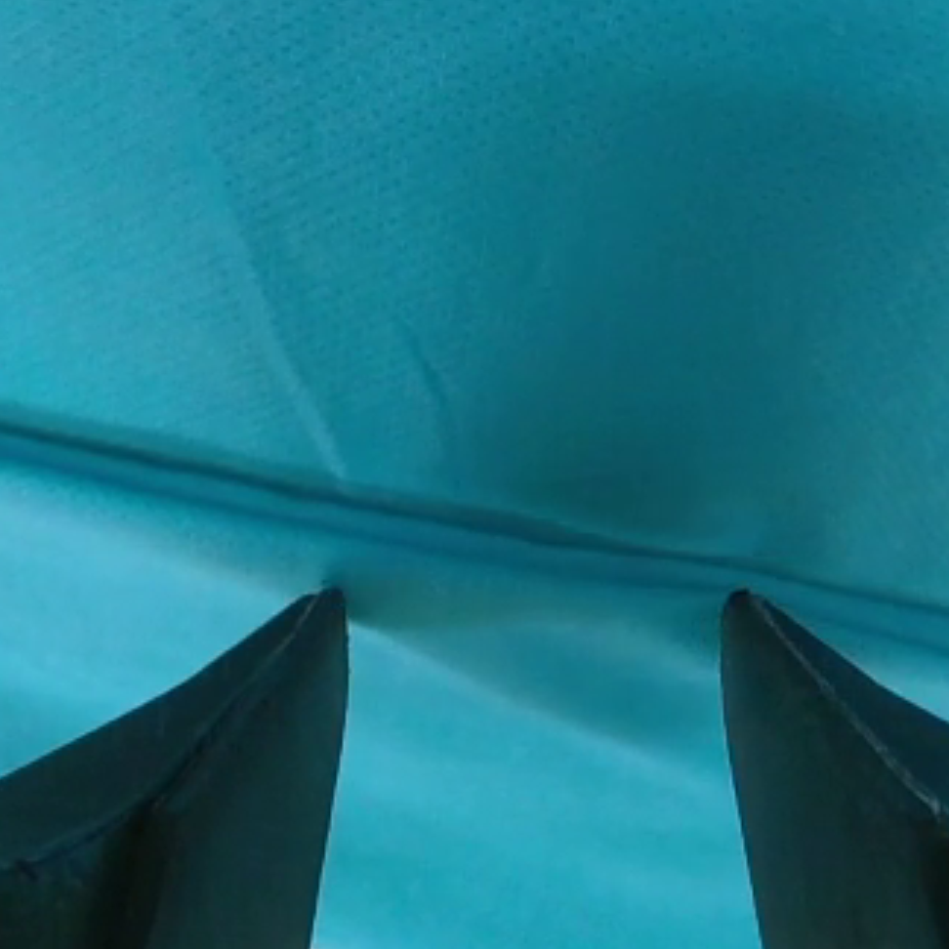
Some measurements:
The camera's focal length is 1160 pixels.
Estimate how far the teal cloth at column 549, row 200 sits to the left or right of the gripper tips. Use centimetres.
right 0.2
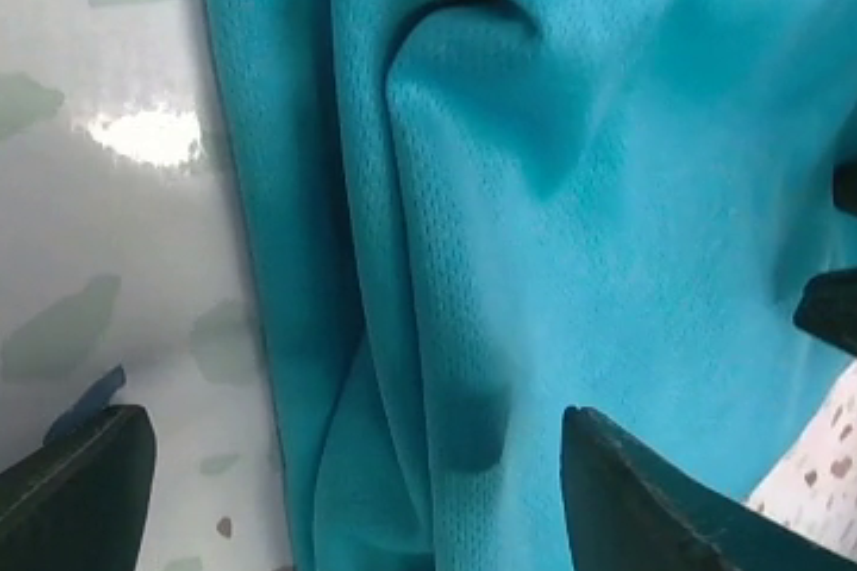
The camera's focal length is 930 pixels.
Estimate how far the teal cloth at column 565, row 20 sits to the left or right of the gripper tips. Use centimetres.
right 3.1
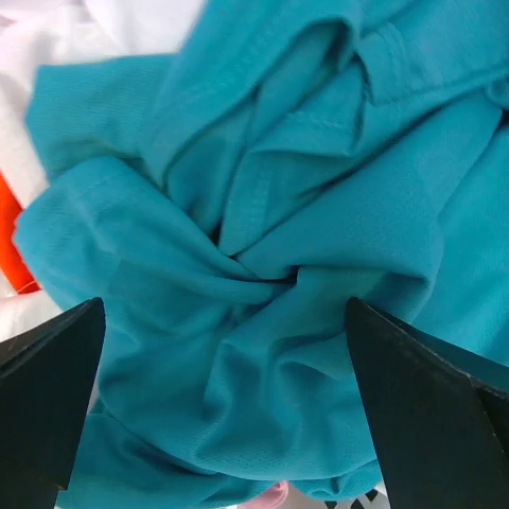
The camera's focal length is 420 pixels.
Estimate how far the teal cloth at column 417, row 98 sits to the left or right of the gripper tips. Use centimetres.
right 5.3
